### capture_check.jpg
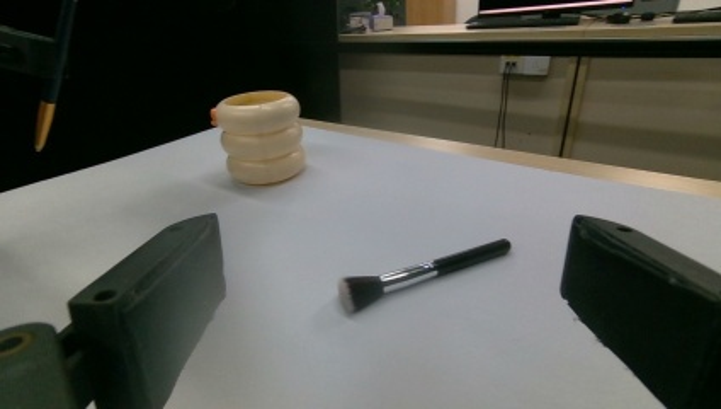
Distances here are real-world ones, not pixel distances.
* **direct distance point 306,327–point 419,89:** 1.518 m
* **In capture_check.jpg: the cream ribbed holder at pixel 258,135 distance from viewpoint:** 0.427 m
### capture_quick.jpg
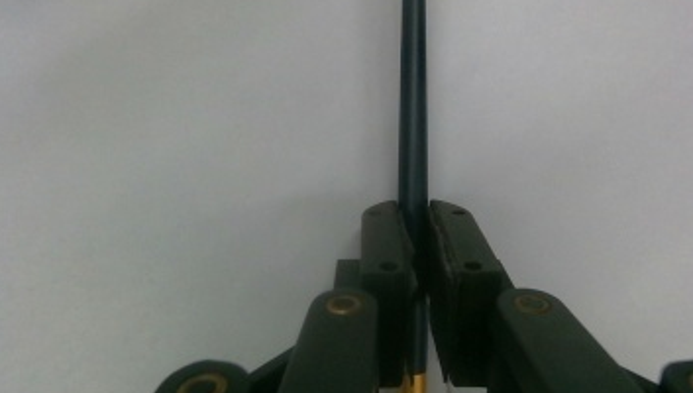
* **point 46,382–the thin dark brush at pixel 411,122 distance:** 0.112 m
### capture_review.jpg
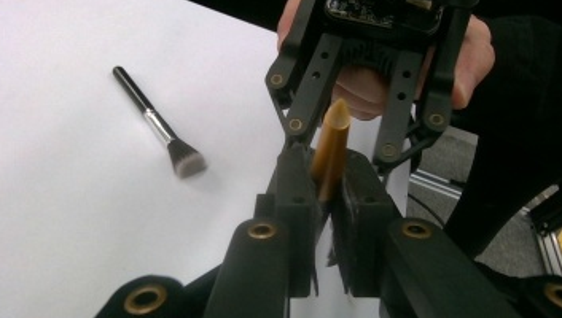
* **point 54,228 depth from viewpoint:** 0.232 m
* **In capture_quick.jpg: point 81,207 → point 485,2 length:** 0.120 m
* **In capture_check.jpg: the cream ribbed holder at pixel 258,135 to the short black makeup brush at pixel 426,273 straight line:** 0.260 m
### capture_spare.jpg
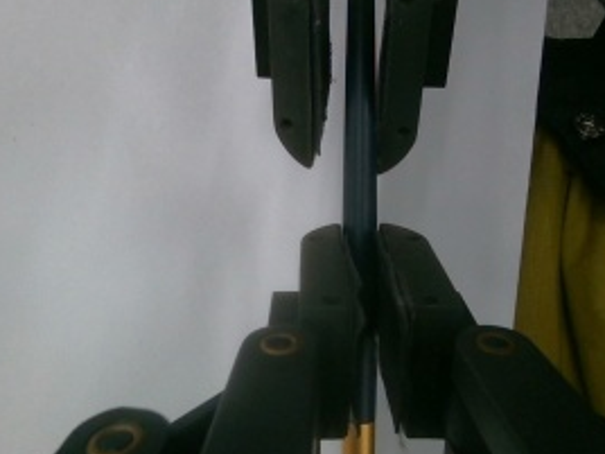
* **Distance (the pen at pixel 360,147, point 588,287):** 0.178 m
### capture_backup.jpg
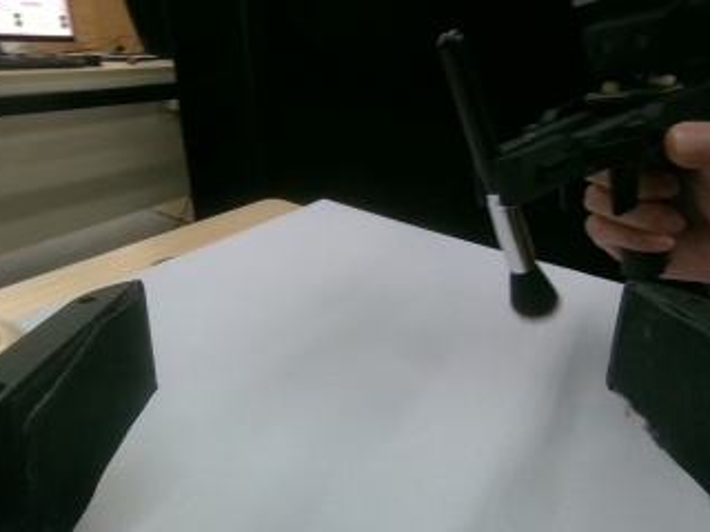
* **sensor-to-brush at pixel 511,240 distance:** 0.231 m
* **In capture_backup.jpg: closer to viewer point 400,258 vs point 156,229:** Point 400,258
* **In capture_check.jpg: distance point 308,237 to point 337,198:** 0.080 m
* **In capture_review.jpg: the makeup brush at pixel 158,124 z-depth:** 0.302 m
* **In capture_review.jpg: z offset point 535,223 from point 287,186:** 1.160 m
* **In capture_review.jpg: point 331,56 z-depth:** 0.158 m
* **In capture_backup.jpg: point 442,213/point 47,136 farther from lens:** Point 47,136
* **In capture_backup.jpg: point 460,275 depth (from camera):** 0.507 m
